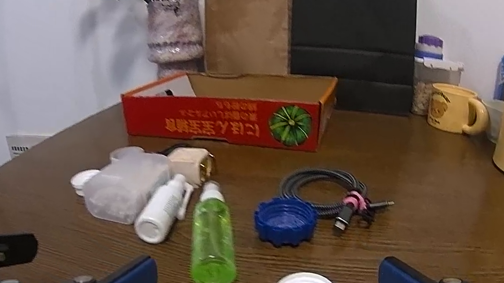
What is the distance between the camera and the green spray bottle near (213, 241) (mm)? Approximately 246 mm.
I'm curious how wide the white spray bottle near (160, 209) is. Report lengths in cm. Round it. It's about 3 cm across.
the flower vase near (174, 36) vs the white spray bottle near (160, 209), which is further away The more distant is the flower vase.
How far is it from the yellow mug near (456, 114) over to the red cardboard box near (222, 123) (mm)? Approximately 429 mm.
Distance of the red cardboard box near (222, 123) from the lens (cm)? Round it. I'd say 49 cm.
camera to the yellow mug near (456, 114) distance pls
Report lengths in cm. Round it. Approximately 56 cm.
